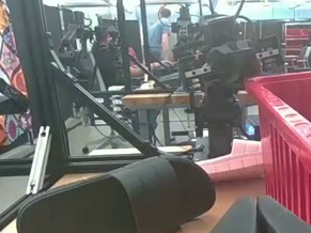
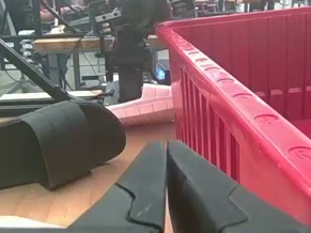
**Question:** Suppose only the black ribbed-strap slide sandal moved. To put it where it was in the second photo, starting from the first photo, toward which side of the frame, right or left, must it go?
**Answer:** left

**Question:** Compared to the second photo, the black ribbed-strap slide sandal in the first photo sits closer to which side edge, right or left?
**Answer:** right

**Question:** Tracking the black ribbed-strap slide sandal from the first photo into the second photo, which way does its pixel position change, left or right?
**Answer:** left

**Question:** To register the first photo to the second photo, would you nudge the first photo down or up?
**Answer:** up

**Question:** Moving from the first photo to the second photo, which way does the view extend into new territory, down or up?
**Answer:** down

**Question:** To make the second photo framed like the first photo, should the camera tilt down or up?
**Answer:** up

